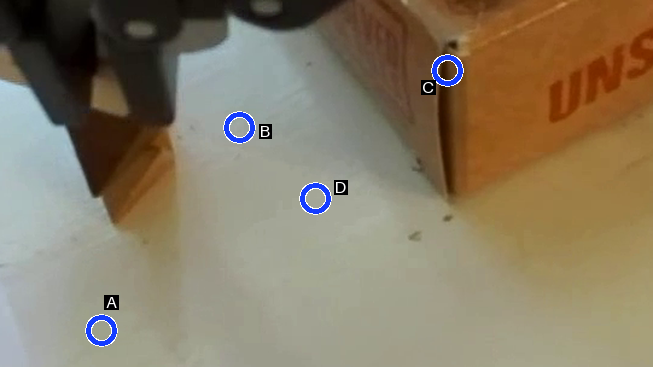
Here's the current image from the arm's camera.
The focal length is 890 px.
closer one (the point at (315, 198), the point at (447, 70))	the point at (447, 70)
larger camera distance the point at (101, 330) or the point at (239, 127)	the point at (239, 127)
